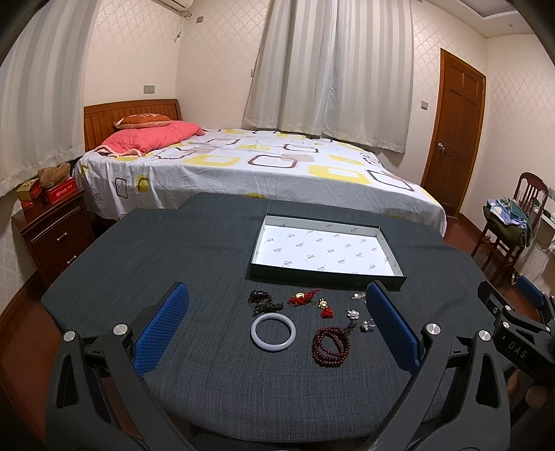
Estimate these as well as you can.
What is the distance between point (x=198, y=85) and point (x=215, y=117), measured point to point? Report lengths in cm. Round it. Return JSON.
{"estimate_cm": 44}
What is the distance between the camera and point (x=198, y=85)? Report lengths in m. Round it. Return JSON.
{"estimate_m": 1.84}
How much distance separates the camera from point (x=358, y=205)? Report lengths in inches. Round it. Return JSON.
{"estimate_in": 30}
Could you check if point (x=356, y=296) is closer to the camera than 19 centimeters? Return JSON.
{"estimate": false}
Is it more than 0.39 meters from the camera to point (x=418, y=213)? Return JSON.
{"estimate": true}
